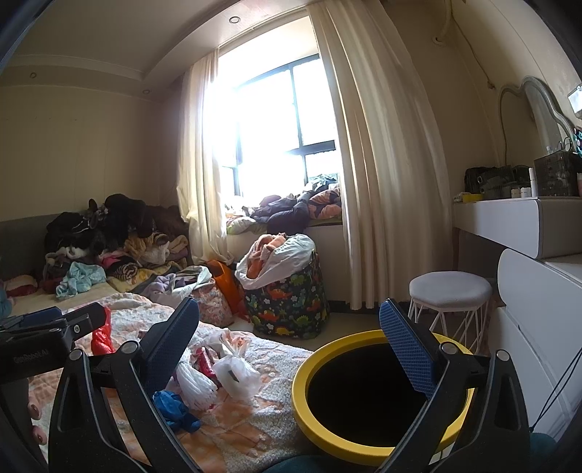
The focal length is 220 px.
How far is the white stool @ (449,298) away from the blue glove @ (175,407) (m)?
0.774 m
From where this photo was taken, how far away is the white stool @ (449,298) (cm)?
57.8 cm
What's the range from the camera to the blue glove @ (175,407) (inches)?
7.5 in
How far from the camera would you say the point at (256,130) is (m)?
2.550 m
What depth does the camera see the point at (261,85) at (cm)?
244.2 cm
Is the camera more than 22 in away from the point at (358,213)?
Yes
